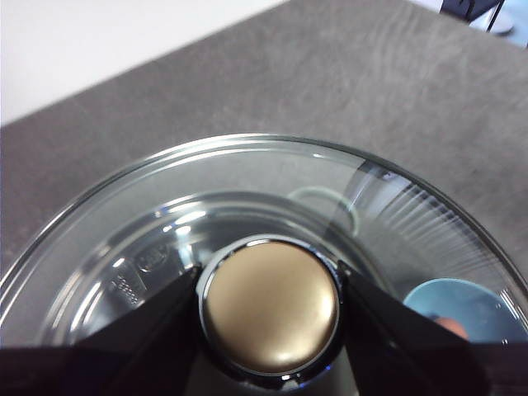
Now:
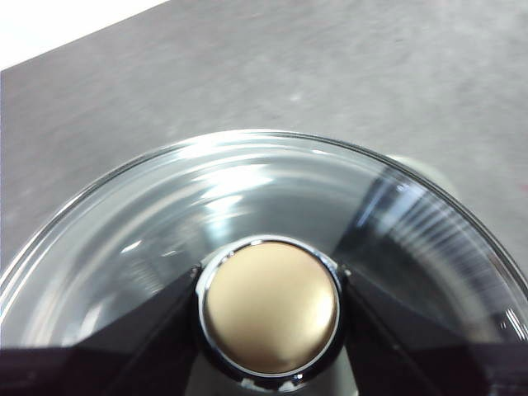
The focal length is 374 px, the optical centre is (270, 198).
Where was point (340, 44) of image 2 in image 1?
[291, 94]
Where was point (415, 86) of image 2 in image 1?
[352, 127]
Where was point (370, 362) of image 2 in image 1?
on the gripper
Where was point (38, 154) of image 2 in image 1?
[34, 197]
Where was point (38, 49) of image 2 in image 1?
[31, 107]
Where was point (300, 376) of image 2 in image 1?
moved
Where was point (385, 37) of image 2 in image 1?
[328, 88]
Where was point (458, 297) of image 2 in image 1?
hidden
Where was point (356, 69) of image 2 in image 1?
[305, 115]
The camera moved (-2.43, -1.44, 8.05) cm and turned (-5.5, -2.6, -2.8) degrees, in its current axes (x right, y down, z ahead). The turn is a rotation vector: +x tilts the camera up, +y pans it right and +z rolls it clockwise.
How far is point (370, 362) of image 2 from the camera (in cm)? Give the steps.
Same point in image 1: it moves with the camera, so can't triangulate
Estimated depth ≈ 9.5 cm
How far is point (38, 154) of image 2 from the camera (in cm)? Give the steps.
Same point in image 1: (34, 197)
Lens distortion: small
Without the rotation = (34, 197) rotated by (5.5, 2.6, 2.8) degrees = (57, 151)
Shift in x = 57 - 38 = 19 px
Pixels from centre = 57 - 270 = -213 px
Depth = (focal length * move right - pixels from centre * move ahead) / shift = (374 * (-2.43) - (-213) * 8.05) / 19 = (-908.82 - (-1714.65)) / 19 = 805.83 / 19 = 42.4 cm
